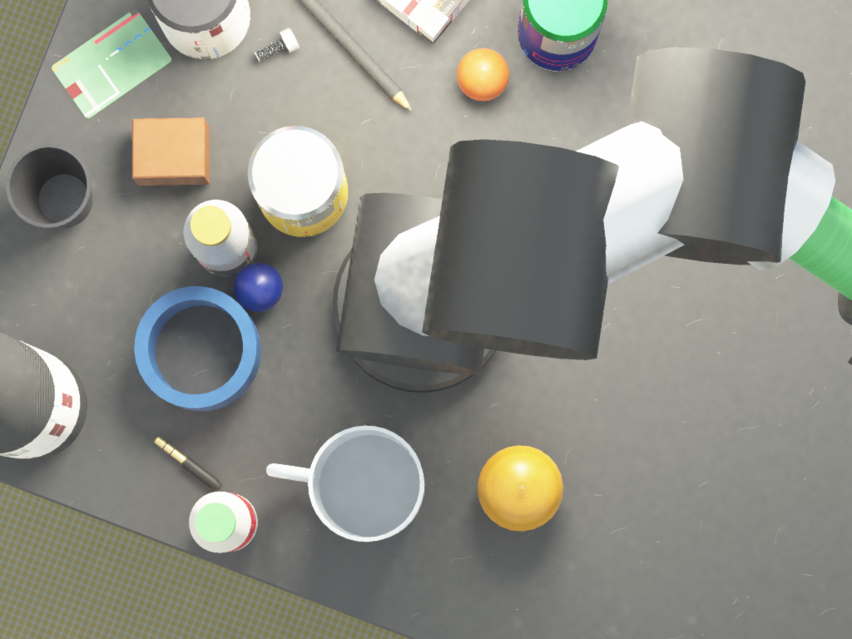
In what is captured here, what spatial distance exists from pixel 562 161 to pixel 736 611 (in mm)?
598

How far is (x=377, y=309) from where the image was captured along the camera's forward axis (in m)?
1.619

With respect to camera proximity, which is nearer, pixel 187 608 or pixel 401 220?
pixel 401 220

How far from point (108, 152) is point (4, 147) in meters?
0.662

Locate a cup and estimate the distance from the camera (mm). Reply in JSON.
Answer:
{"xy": [50, 186], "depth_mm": 1833}

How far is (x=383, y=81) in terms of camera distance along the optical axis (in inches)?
72.13

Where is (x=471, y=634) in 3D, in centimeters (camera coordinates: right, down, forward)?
(3.7, 25.5, 180.2)

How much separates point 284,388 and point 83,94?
11.66 inches

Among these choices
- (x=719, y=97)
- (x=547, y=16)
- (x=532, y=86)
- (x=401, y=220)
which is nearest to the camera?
(x=719, y=97)

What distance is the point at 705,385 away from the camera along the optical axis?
182.0 centimetres

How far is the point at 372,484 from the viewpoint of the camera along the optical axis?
5.938ft

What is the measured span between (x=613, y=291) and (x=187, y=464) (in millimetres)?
375

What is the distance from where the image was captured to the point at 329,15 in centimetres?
183.9

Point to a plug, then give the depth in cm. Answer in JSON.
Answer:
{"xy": [190, 465], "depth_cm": 180.6}

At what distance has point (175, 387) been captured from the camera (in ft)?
5.977

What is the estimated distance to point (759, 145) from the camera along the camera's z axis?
137.7cm

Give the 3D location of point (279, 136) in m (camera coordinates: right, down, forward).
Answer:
(-0.114, -0.142, 1.729)

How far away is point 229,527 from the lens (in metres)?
1.700

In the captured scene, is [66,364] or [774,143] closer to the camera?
[774,143]
